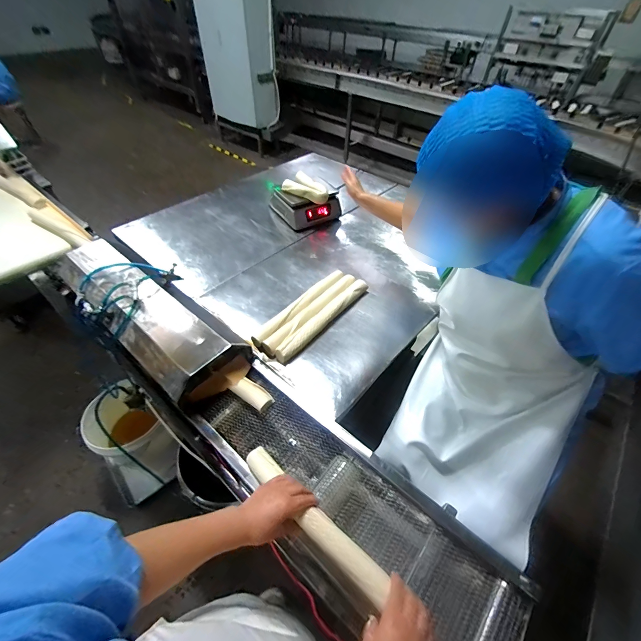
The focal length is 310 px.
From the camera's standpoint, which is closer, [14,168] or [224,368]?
[224,368]

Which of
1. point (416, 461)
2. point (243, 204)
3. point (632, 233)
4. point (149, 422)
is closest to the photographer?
point (632, 233)

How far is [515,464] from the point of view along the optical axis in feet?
2.410

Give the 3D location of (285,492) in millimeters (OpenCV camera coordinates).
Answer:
(-63, 308, 562)

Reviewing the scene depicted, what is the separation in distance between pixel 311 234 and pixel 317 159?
0.754 metres

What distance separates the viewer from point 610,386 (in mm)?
1390

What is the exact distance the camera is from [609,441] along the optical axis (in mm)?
1230

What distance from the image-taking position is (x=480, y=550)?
0.570m

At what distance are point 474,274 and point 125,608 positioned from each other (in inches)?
31.32

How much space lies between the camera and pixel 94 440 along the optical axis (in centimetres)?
124.1

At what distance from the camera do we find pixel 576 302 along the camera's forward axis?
1.980 ft

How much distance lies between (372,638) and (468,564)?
22.5 centimetres

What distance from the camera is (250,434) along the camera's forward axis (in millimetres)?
726

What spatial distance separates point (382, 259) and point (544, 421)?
735 millimetres

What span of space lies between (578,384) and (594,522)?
0.816 m

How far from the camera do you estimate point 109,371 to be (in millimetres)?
1596

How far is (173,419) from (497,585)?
0.886 m

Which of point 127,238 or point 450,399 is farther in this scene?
point 127,238

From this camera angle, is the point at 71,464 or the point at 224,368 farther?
the point at 71,464

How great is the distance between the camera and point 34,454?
140.5 cm

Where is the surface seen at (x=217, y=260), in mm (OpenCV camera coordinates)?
(-379, -221, 1154)

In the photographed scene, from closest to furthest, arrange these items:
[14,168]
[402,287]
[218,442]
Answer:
[218,442] → [402,287] → [14,168]

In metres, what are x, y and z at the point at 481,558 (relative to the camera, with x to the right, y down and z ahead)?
(0.290, 0.428, 0.563)
